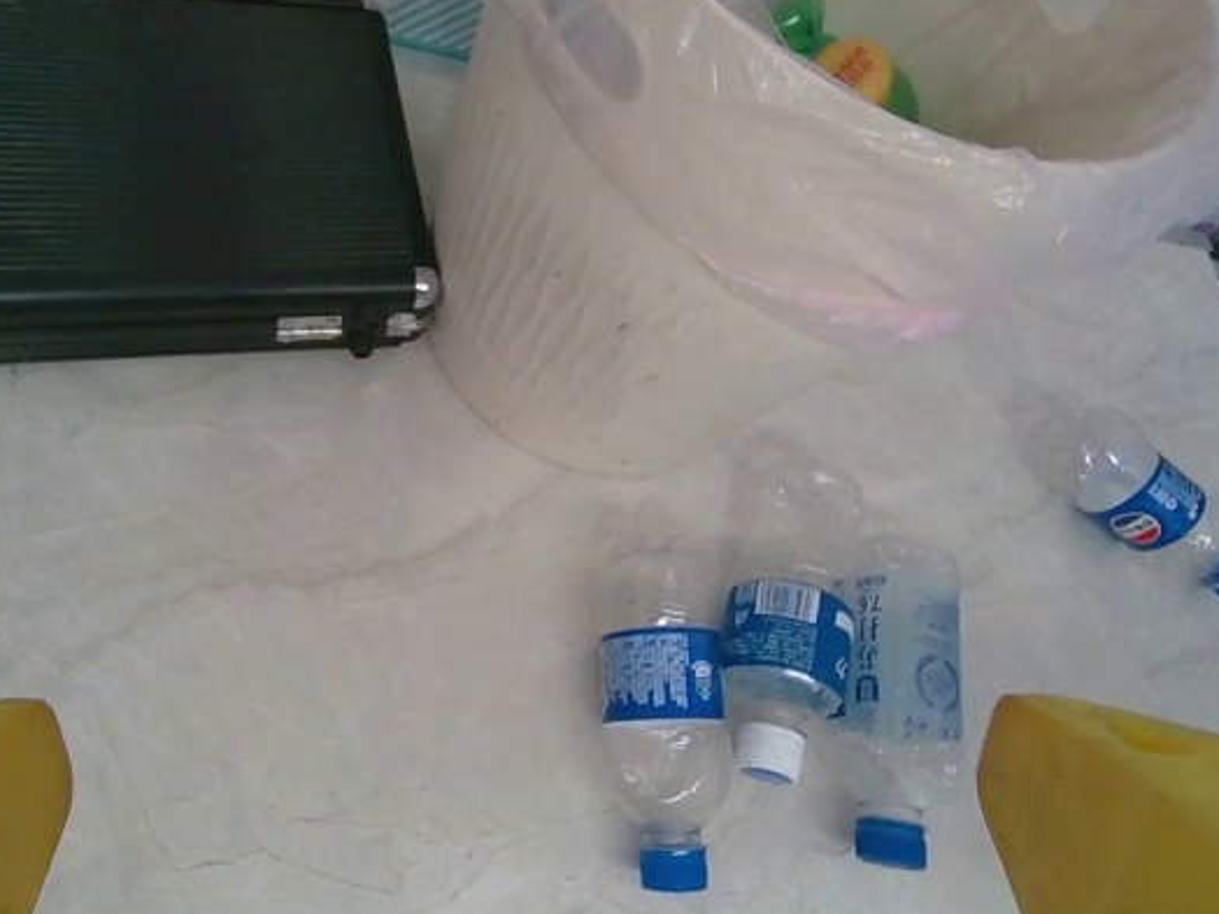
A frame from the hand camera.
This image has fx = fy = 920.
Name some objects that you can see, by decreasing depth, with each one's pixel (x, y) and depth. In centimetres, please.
clear plastic bottle: [787, 629], 44.5 cm
clear plastic bottle: [899, 757], 44.1 cm
clear plastic bottle: [668, 740], 41.0 cm

